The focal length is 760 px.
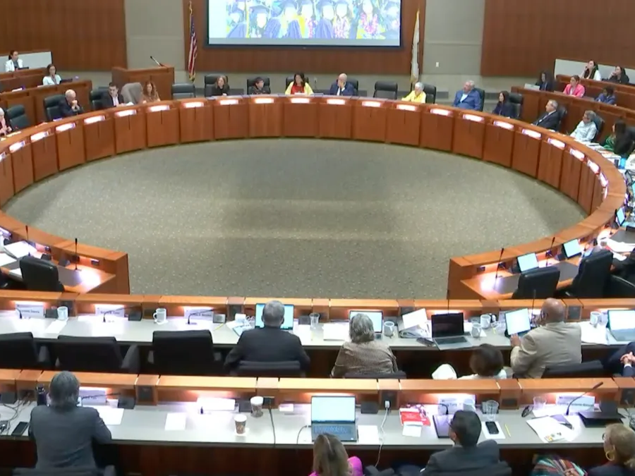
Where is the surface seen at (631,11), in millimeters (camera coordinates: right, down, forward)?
(7547, -5440, 18517)

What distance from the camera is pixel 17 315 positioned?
21.1 ft

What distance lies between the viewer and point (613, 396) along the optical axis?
510 centimetres

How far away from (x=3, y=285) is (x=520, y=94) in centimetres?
1126

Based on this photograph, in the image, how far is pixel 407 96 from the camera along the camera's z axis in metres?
15.6

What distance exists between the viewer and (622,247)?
314 inches

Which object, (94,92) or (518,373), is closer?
(518,373)

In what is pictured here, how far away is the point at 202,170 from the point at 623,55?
11797 mm

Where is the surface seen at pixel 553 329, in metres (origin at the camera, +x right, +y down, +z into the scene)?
(1.72, 0.67, 5.61)

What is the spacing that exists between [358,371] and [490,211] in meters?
5.90

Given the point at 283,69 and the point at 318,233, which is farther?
the point at 283,69

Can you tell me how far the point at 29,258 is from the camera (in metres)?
6.88

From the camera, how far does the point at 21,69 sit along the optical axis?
16.5 meters

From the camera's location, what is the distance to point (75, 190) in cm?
1132

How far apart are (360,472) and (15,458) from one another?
228cm

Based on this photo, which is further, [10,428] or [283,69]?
[283,69]

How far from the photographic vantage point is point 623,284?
7452 mm

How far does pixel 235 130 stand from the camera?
48.3ft

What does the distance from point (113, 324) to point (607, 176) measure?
662 centimetres

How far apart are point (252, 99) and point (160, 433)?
1078 cm

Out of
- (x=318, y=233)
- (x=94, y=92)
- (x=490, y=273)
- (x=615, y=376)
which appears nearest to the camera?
(x=615, y=376)

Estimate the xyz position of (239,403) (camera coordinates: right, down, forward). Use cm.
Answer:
(-51, 107, 494)

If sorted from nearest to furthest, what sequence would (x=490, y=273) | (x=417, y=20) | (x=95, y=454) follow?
(x=95, y=454) < (x=490, y=273) < (x=417, y=20)
